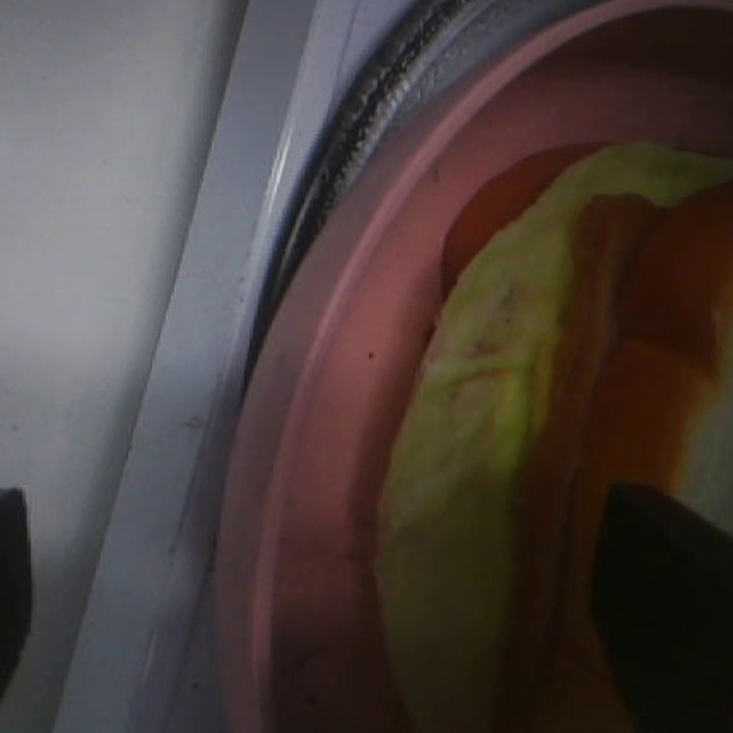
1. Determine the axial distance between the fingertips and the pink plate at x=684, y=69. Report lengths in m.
0.095
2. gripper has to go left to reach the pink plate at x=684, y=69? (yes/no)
No.
